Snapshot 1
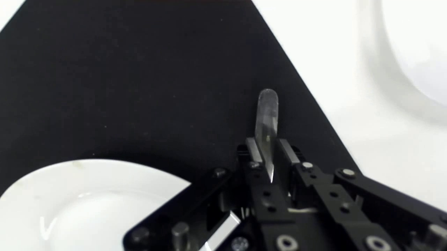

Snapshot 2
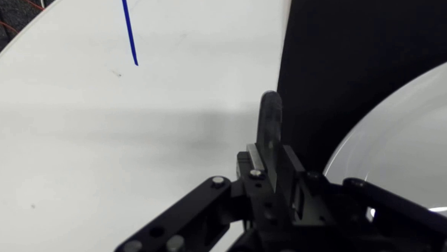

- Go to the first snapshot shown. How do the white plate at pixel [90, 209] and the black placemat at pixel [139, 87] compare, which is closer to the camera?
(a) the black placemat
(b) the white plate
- a
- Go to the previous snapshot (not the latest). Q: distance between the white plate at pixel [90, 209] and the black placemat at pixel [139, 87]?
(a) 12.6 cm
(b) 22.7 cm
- a
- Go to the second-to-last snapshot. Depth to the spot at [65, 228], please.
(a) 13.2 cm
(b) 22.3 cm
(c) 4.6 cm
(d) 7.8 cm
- b
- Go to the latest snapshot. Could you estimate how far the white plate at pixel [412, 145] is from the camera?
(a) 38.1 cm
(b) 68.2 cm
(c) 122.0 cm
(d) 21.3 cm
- d
